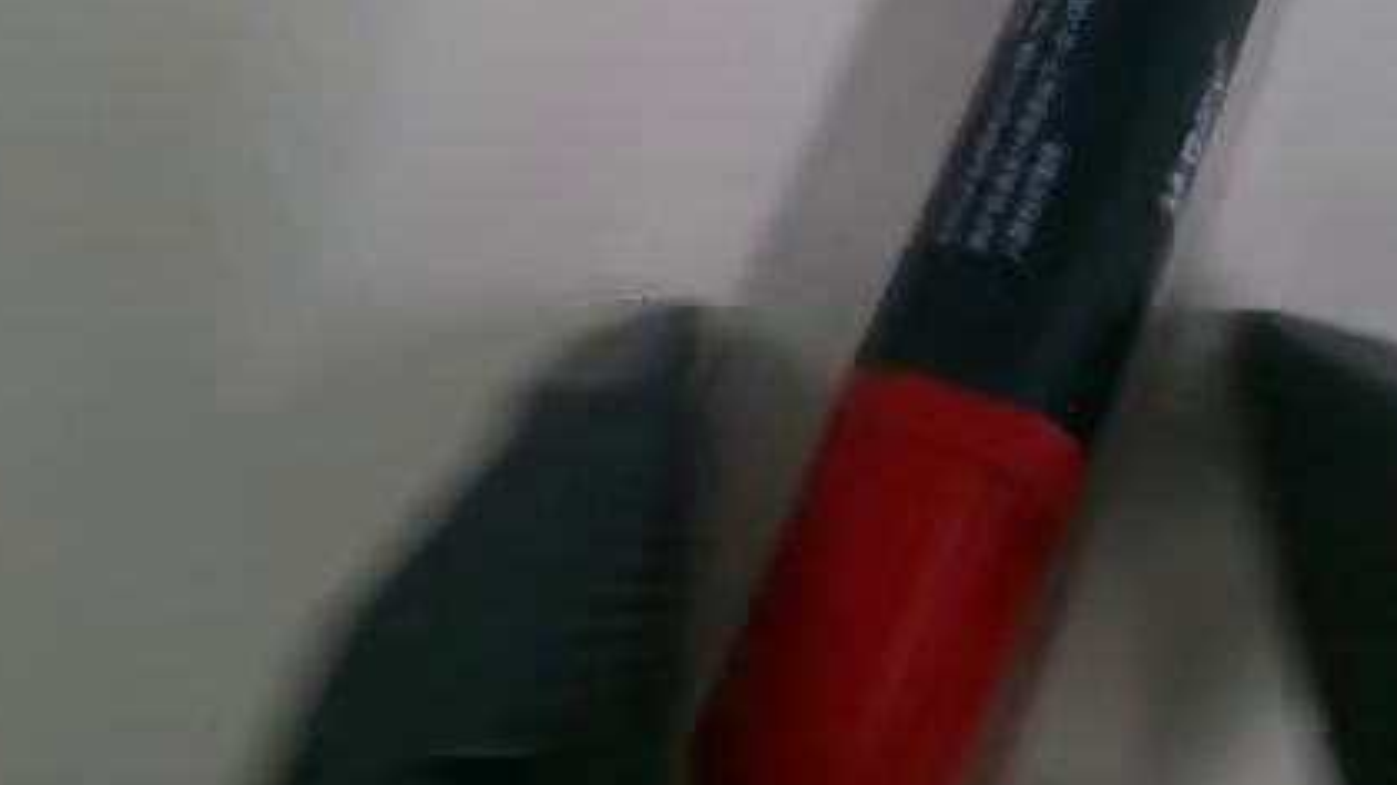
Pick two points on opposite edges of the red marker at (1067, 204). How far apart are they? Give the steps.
Actual size: about 1.7 cm
Endpoints: (948, 153), (1168, 247)
Apparent size = sqrt((1168 - 948)^2 + (247 - 153)^2) = 239 px
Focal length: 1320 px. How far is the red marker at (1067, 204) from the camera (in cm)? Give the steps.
Distance = focal length * actual size / apparent size = 1320 * 1.7 / 239 = 9.4 cm
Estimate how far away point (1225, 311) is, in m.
0.103
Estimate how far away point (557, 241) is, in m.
0.105
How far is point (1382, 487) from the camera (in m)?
0.077
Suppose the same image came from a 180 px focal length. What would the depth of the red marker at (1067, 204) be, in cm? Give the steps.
Distance = focal length * actual size / apparent size = 180 * 1.7 / 239 = 1.3 cm
